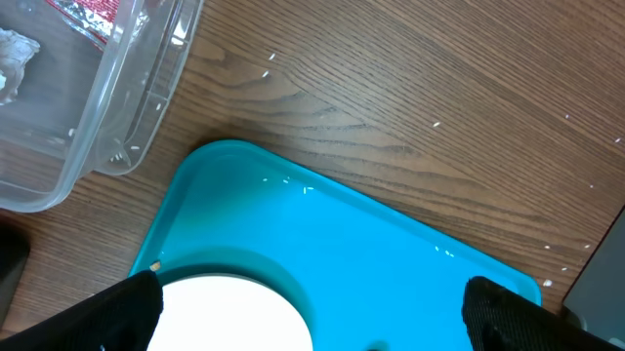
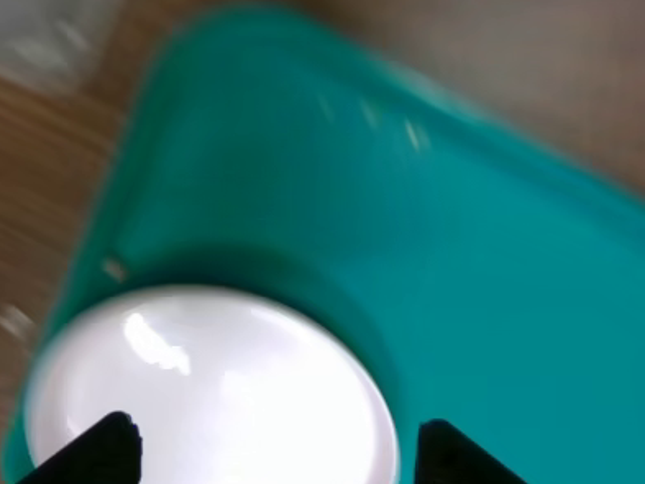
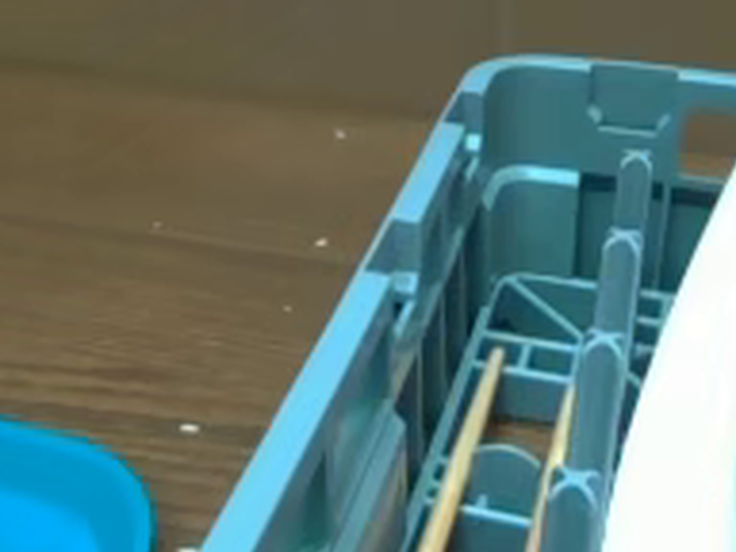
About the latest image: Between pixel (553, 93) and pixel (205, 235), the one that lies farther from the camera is pixel (205, 235).
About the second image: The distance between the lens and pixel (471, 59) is 22.3 centimeters.
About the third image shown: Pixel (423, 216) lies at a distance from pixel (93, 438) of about 15.0 centimeters.
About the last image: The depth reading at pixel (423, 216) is 33.5 centimeters.
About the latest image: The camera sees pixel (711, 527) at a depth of 30.0 centimeters.
